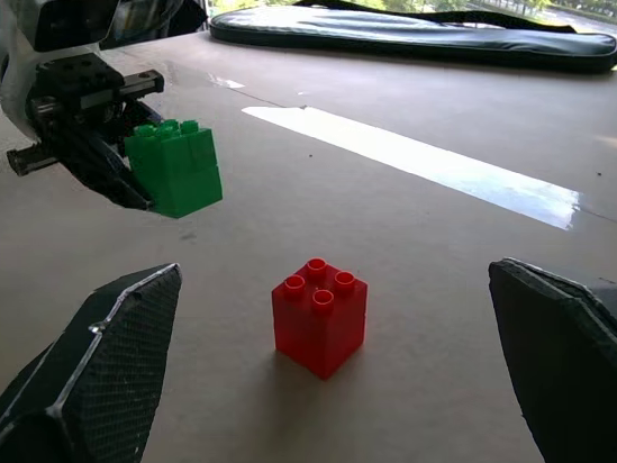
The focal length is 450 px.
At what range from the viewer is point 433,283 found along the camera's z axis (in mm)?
245

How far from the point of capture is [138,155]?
0.21 metres

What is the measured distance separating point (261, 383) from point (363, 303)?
0.188ft

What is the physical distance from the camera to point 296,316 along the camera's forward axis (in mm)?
189

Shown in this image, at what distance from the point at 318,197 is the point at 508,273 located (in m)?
0.23

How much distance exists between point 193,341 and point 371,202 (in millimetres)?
158

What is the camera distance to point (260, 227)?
29.1 cm

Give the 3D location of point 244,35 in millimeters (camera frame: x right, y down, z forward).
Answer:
(-108, -329, 739)

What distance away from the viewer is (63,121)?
229mm

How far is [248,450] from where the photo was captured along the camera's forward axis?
6.70 inches

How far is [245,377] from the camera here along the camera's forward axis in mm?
199

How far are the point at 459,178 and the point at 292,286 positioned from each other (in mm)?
199

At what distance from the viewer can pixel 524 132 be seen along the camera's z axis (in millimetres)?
407

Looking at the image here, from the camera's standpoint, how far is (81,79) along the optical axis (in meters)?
0.23

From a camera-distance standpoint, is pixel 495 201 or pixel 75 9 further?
pixel 495 201

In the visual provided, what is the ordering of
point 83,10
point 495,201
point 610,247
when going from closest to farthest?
point 83,10
point 610,247
point 495,201

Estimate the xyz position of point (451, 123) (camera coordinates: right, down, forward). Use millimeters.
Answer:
(136, -103, 425)

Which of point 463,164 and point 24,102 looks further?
point 463,164

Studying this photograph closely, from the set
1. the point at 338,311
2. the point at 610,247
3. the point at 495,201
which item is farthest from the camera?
the point at 495,201

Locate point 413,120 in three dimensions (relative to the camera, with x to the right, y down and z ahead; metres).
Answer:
(0.102, -0.107, 0.433)

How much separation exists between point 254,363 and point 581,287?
0.16 m

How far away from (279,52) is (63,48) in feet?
1.64
